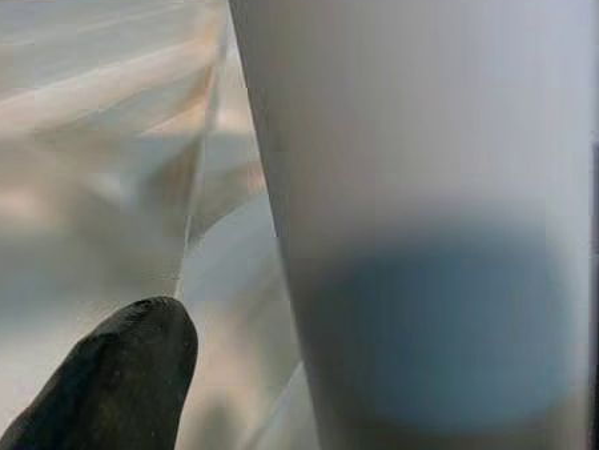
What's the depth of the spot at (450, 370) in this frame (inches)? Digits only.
2.5
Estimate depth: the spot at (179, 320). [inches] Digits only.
3.8
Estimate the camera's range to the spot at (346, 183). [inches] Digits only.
2.5
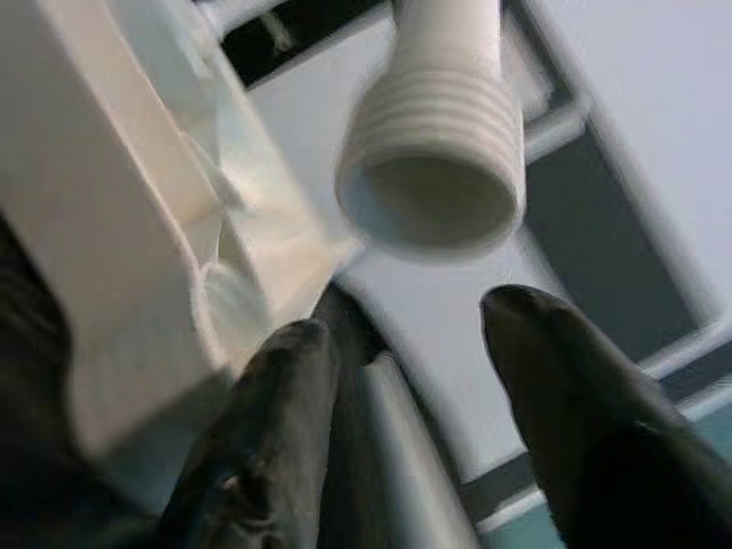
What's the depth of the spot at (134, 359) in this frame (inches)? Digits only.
3.7
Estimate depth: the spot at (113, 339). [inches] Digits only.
3.9
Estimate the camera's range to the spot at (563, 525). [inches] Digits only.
2.8
